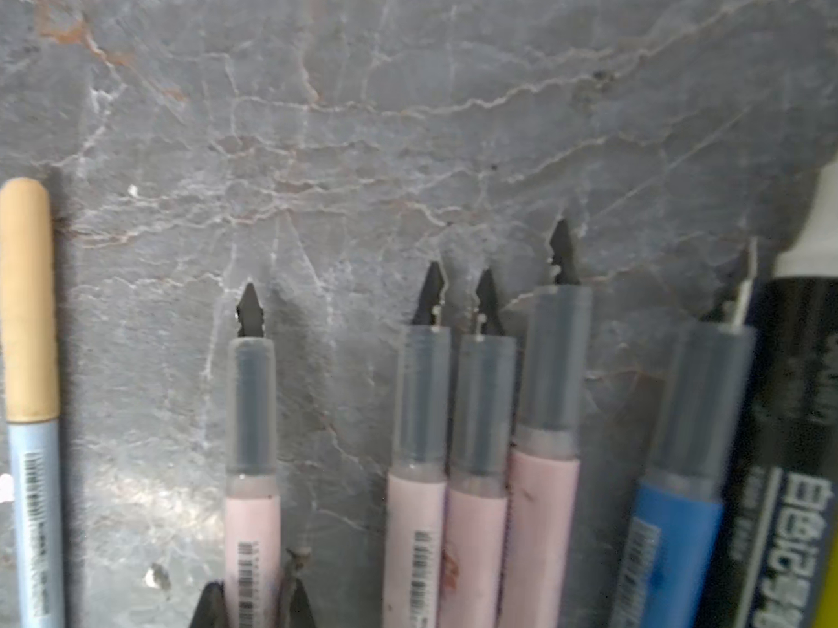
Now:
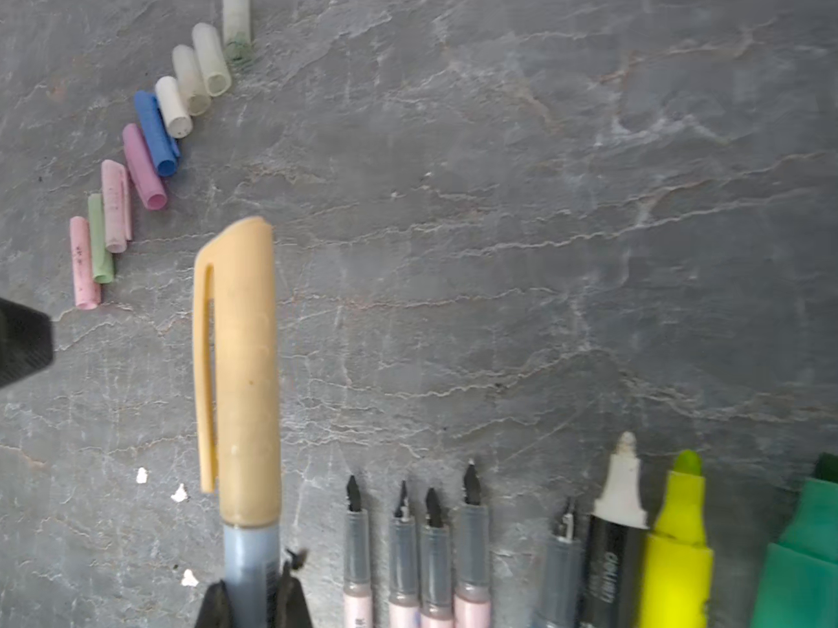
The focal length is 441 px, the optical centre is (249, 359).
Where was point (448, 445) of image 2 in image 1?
[499, 197]
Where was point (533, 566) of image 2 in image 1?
[637, 390]
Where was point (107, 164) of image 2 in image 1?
out of view
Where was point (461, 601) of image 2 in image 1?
[528, 460]
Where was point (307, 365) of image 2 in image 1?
[231, 70]
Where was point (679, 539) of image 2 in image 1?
out of view
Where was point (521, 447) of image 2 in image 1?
[633, 185]
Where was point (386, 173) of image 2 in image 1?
out of view
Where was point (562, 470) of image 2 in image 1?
[701, 220]
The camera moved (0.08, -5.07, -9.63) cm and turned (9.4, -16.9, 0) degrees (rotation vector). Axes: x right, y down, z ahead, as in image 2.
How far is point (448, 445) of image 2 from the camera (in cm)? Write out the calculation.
Same point in image 1: (499, 197)
Lens distortion: small, but non-square pixels can throw off triangulation
Depth ~ 17.6 cm
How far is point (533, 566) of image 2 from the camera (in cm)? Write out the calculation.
Same point in image 1: (637, 390)
Lens distortion: small, but non-square pixels can throw off triangulation
Depth ~ 15.8 cm
